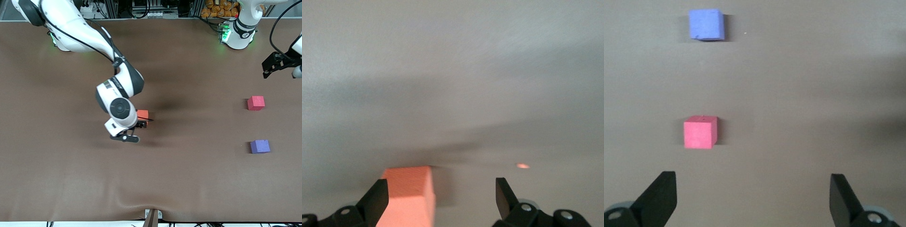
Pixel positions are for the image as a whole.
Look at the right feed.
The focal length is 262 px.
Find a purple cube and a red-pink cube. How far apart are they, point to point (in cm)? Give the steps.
Purple cube: at (707, 25), depth ≈ 54.2 cm
Red-pink cube: at (701, 132), depth ≈ 56.9 cm
Gap across the image ≈ 22.8 cm
Depth gap = 56.9 − 54.2 = 2.7 cm
Total distance = √(gap across the image² + depth gap²) = √(22.8² + 2.7²) = 23.0 cm
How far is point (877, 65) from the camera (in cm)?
60.7
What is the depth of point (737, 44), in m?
0.604
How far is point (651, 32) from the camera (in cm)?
60.2
